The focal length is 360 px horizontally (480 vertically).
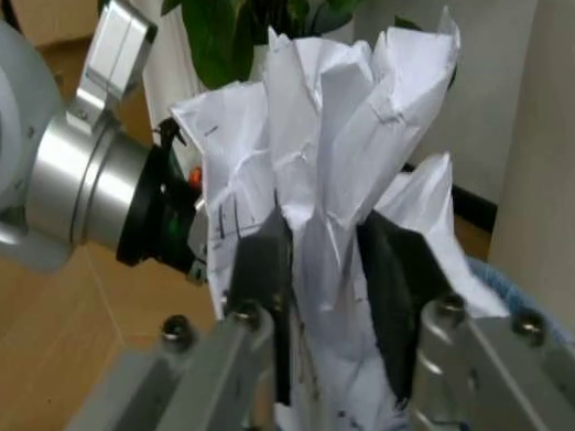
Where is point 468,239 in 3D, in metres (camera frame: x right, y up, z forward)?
(0.474, -0.048, 0.927)

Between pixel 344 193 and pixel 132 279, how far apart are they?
929mm

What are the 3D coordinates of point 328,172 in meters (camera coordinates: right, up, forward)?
(0.016, 0.012, 0.135)

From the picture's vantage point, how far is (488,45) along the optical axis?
85.0 centimetres

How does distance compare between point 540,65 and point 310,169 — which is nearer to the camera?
point 310,169

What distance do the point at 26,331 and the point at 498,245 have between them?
100.3 cm

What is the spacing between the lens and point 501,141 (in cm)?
87.9

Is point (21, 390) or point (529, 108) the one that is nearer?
point (529, 108)

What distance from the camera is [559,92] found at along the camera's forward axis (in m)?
0.324

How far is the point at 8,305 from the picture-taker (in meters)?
0.917

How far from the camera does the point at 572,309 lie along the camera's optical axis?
33.1 cm

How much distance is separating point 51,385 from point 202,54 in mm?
600

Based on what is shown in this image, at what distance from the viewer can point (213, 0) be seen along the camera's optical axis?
0.577m

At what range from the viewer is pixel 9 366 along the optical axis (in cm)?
77.4

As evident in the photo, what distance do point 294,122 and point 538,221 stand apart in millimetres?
343

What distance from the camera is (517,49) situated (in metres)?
0.805

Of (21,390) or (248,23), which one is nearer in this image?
(248,23)
